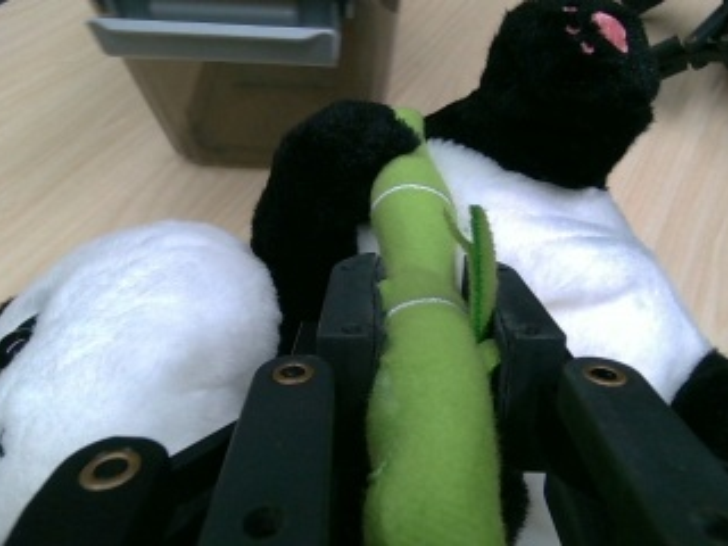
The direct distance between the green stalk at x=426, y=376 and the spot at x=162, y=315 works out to 56 mm.
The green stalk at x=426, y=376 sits 73 mm from the camera.
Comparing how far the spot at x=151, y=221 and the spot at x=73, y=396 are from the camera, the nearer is the spot at x=73, y=396.
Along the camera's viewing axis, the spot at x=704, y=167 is 306 mm out.
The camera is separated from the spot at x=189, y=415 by 90 mm.
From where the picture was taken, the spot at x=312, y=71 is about 235 mm away.
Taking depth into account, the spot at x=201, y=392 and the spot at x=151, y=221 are 211 mm apart.
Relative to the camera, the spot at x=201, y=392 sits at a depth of 93 mm.
